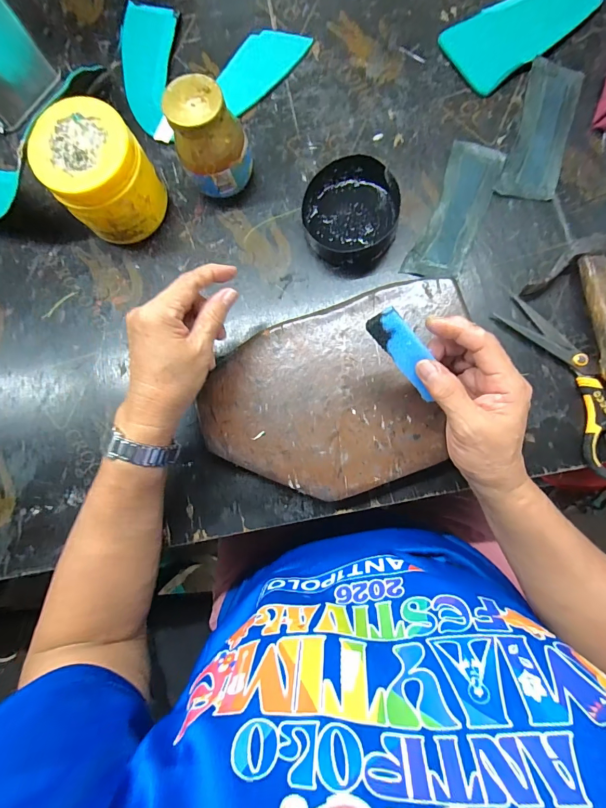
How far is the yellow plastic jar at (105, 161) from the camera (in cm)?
38.8
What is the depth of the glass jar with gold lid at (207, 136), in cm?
38.3
